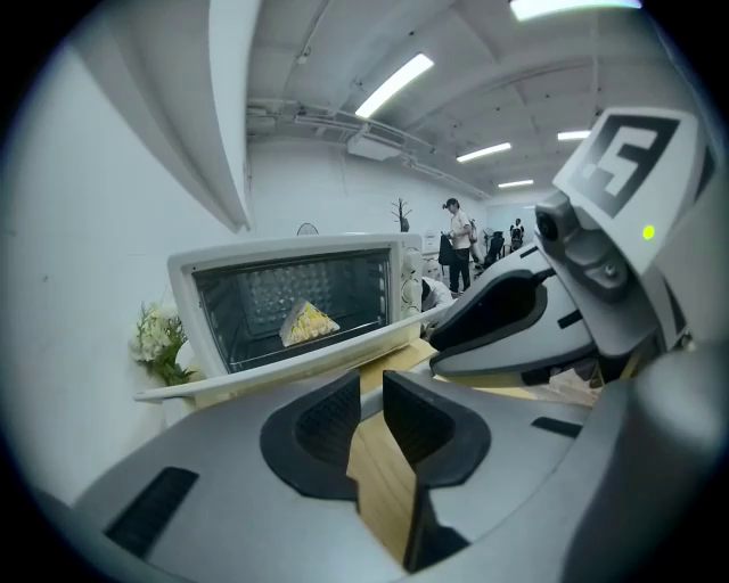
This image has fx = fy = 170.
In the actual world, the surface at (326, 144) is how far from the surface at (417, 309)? 3.68m.
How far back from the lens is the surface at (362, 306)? 0.45m.
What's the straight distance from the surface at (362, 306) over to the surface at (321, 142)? 3.59m.
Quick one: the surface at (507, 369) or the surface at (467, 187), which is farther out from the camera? The surface at (467, 187).
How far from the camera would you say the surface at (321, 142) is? 2.57m.
